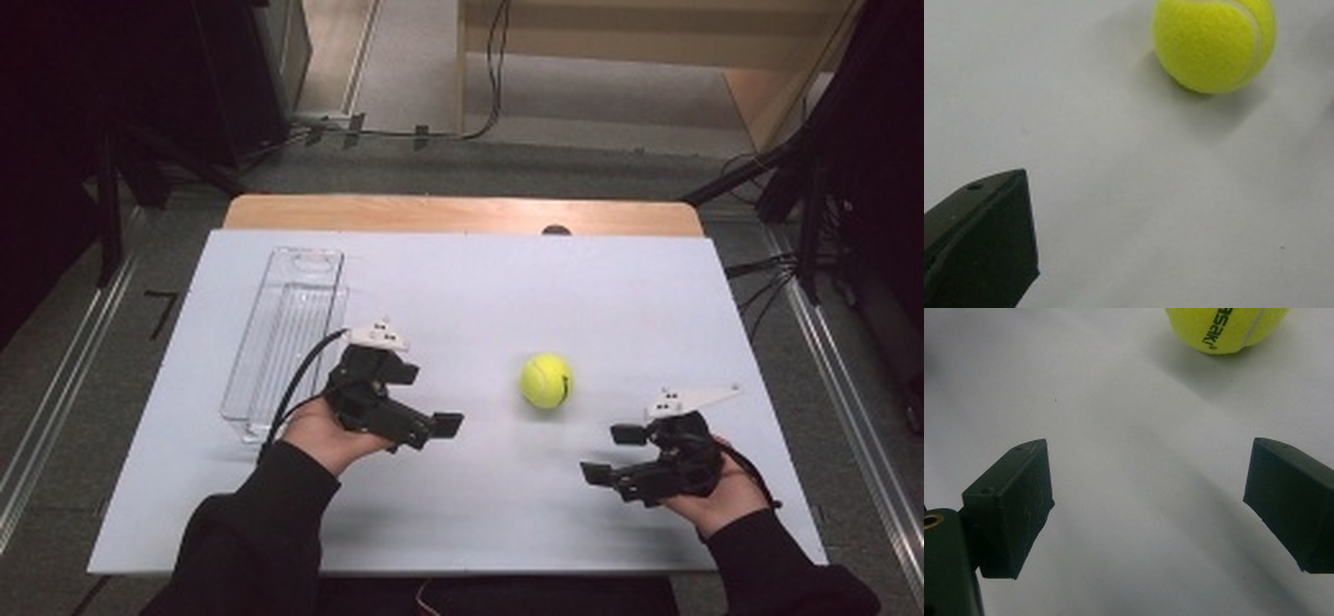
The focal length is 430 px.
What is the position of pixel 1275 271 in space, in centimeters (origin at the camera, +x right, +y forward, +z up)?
(7.3, 20.2, -5.8)

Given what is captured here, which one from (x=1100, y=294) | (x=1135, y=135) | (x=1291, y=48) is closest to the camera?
(x=1100, y=294)

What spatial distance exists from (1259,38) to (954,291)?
7.13 inches

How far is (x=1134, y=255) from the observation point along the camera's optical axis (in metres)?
0.19

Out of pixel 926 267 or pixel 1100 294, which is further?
pixel 1100 294

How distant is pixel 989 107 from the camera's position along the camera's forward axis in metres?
0.22

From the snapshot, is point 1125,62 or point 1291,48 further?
point 1291,48

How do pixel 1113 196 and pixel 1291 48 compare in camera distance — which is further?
pixel 1291 48

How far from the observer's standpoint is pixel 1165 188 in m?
0.21

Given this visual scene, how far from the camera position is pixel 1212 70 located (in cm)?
21.4

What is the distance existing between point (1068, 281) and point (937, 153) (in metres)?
0.08

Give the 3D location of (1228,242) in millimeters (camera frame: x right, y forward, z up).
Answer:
(49, 206, -44)

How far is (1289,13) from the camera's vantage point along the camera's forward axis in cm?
31.4

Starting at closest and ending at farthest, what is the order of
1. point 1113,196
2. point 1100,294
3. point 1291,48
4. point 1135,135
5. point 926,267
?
point 926,267 < point 1100,294 < point 1113,196 < point 1135,135 < point 1291,48

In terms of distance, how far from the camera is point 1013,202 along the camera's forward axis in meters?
0.09

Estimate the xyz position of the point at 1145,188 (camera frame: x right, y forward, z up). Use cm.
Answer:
(0.9, 21.3, -1.7)

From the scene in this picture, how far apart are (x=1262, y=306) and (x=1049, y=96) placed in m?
0.15

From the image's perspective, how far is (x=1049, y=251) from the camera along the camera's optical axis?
18.8 cm

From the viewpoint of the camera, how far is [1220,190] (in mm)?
221

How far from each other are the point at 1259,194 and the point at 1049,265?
0.11 m

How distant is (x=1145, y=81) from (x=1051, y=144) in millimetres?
68

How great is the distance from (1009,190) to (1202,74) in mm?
149

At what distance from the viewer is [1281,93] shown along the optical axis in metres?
0.27
